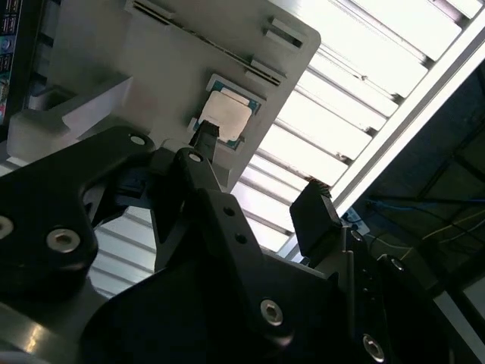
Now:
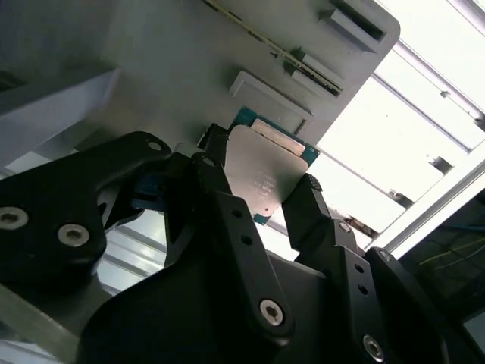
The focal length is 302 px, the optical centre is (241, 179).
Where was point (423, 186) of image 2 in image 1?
[357, 146]
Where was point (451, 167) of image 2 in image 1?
[376, 131]
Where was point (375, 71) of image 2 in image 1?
[308, 65]
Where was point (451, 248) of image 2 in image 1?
[452, 222]
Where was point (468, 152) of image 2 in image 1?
[387, 119]
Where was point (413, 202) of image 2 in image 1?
[353, 161]
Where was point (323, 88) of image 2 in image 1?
[267, 81]
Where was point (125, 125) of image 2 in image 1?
[138, 116]
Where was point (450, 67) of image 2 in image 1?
[361, 59]
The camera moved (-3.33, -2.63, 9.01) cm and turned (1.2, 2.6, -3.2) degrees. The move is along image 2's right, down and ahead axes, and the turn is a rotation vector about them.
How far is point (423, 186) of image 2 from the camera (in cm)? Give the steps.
In image 1: (357, 146)
Lens distortion: small
Corrected for the turn = (357, 146) rotated by (-1.2, -2.6, 3.2) degrees = (343, 159)
Disparity in x = 343 - 423 = -80 px
Pixels from centre = 343 - 241 = 102 px
Depth = (focal length * move right - pixels from centre * move ahead) / disparity = (302 * (-3.33) - 102 * 9.01) / (-80) = (-1005.66 - 919.02) / (-80) = -1924.68 / (-80) = 24.1 cm
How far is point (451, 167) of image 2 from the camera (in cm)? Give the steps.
In image 1: (376, 131)
Lens distortion: small
Corrected for the turn = (376, 131) rotated by (-1.2, -2.6, 3.2) degrees = (362, 145)
Disparity in x = 362 - 451 = -89 px
Pixels from centre = 362 - 241 = 121 px
Depth = (focal length * move right - pixels from centre * move ahead) / disparity = (302 * (-3.33) - 121 * 9.01) / (-89) = (-1005.66 - 1090.21) / (-89) = -2095.87 / (-89) = 23.5 cm
